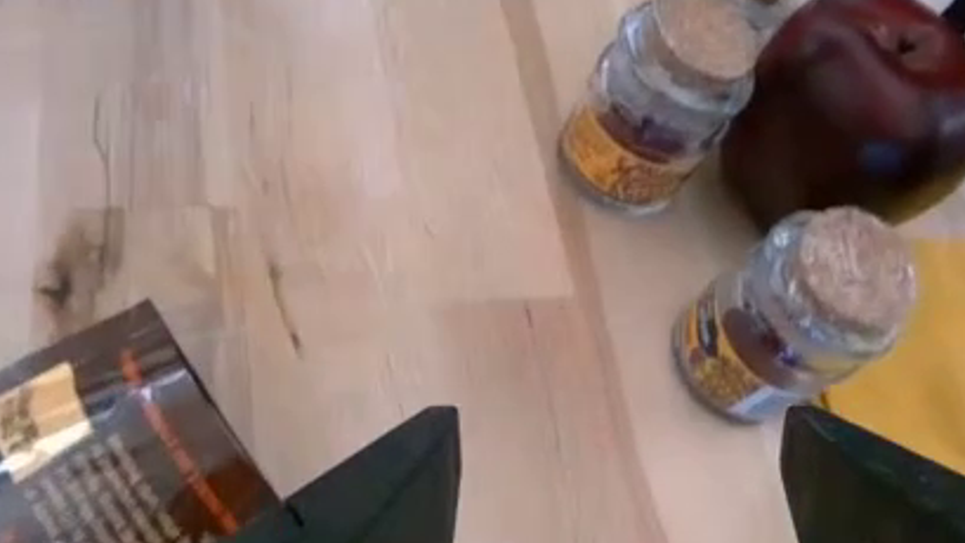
### Nudging the apple so it sits further from the image's vertical centre line means moving it which way, right or left?
right

### To shove the apple toward the middle of the image, which side of it do you press on, right or left?
right

